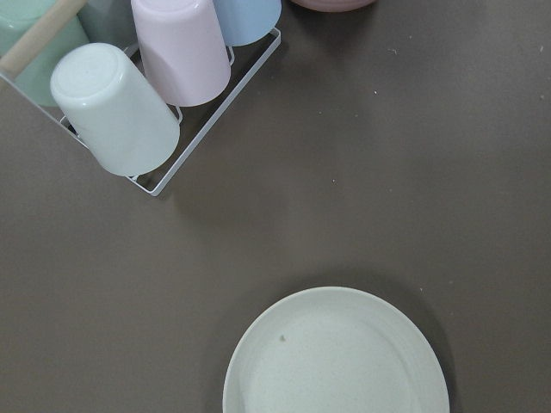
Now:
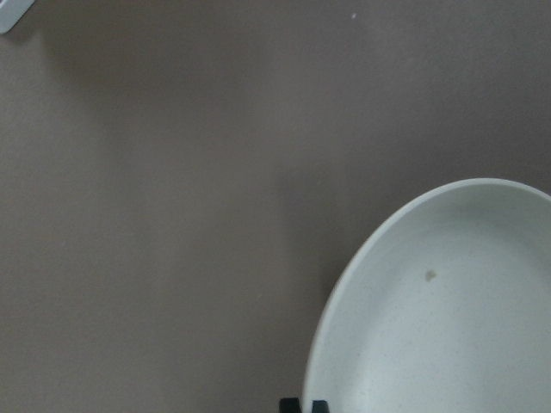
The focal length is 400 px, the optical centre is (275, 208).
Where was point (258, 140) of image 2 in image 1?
[290, 239]
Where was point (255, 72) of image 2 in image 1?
[289, 201]
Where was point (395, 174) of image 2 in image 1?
[370, 258]
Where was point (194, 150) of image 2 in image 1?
[255, 245]
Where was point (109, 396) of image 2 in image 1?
[210, 377]
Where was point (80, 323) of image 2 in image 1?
[196, 337]
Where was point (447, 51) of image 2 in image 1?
[404, 183]
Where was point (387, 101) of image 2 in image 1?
[366, 215]
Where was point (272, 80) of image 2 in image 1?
[299, 205]
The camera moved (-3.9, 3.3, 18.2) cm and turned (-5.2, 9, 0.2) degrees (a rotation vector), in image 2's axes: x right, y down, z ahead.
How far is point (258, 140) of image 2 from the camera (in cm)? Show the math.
Same point in image 1: (290, 239)
Lens distortion: small
Corrected for the turn = (290, 239) rotated by (5.2, -9, -0.2) degrees = (227, 203)
Disparity in y = 203 - 140 = 63 px
Pixels from centre = 203 - 208 = -5 px
Depth = (focal length * move down - pixels from centre * move ahead) / disparity = (400 * 3.3 - (-5) * 18.2) / 63 = (1320 - (-91)) / 63 = 1411 / 63 = 22.4 cm
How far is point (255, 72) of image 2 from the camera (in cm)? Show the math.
Same point in image 1: (289, 201)
Lens distortion: small
Corrected for the turn = (289, 201) rotated by (5.2, -9, -0.2) degrees = (226, 164)
Disparity in y = 164 - 72 = 92 px
Pixels from centre = 164 - 208 = -44 px
Depth = (focal length * move down - pixels from centre * move ahead) / disparity = (400 * 3.3 - (-44) * 18.2) / 92 = (1320 - (-800.8)) / 92 = 2120.8 / 92 = 23.1 cm
